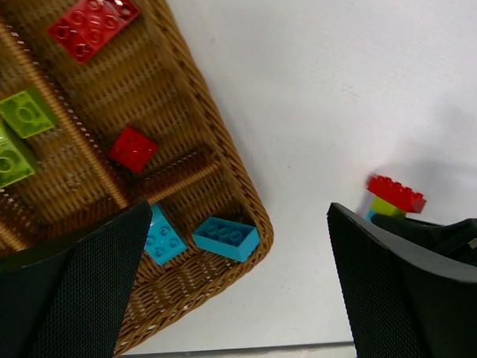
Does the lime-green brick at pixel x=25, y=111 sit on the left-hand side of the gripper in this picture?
Yes.
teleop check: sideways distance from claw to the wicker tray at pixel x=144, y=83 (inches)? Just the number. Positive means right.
-3.6
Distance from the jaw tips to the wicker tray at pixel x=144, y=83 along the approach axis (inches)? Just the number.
6.1
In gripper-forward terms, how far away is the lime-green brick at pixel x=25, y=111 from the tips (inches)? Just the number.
4.0
